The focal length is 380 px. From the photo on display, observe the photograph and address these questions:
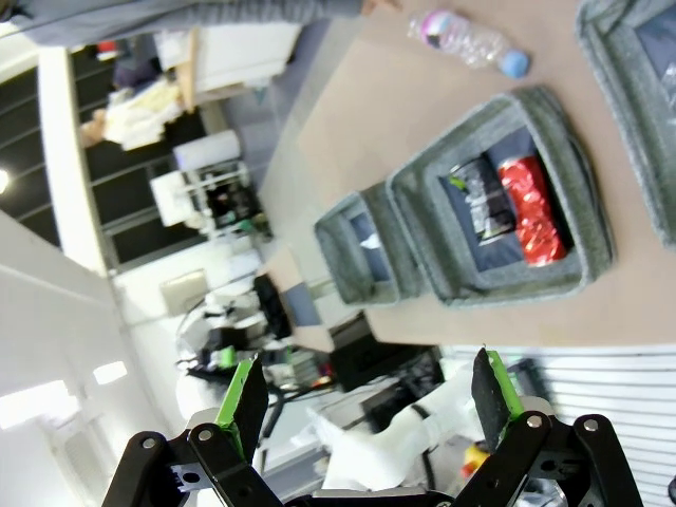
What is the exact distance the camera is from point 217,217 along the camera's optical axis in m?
5.454

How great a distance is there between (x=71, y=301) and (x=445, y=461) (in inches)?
163.81

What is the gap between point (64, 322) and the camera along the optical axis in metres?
3.243

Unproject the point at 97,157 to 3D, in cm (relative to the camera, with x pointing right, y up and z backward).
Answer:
(-454.0, 199.4, -623.0)

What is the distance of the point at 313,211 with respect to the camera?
12.191 feet

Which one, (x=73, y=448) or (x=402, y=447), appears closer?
(x=402, y=447)

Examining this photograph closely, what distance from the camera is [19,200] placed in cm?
455.8

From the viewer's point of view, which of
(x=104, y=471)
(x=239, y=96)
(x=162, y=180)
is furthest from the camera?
(x=162, y=180)

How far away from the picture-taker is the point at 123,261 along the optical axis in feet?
20.197

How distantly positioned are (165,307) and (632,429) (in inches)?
262.84

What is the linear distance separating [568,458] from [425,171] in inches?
21.28

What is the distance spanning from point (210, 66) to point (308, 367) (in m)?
2.346

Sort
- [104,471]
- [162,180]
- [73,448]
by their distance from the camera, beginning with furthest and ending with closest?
[162,180] > [104,471] > [73,448]

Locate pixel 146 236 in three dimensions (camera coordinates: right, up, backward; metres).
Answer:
(-3.393, 0.475, -6.364)

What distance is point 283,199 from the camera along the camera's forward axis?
4.424m

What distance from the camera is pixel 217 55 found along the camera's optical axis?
2527 mm

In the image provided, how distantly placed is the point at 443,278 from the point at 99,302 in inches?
228.98

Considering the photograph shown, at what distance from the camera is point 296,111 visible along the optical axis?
330.5 centimetres

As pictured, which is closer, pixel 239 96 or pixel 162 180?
pixel 239 96

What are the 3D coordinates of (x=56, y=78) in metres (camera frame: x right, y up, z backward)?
(-4.745, 3.122, -4.795)

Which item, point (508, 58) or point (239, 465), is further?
point (508, 58)

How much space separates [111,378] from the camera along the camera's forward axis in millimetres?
3969

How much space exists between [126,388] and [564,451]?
5.351m
